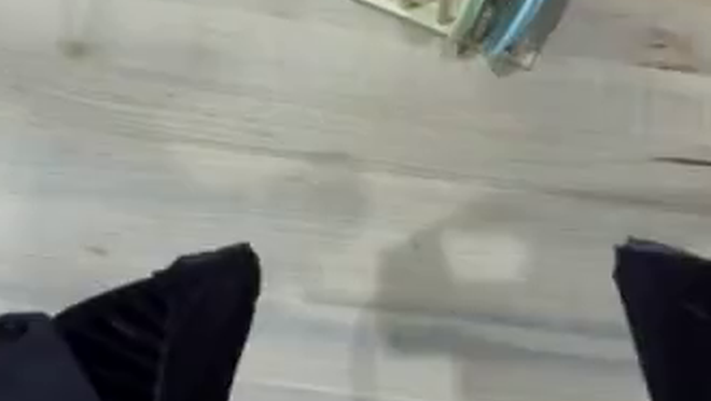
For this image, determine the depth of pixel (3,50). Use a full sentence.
Along the camera's viewing axis, pixel (3,50) is 53.2 cm out.

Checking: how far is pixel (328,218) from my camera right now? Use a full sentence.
Pixel (328,218) sits 51.4 cm from the camera.

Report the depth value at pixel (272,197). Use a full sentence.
From where the picture was taken, pixel (272,197) is about 51.7 cm away.

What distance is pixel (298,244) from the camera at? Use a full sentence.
The distance from the camera to pixel (298,244) is 51.5 cm.

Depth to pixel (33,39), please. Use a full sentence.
The distance from the camera to pixel (33,39) is 53.1 cm.

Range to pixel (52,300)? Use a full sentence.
Pixel (52,300) appears at a camera distance of 52.5 cm.

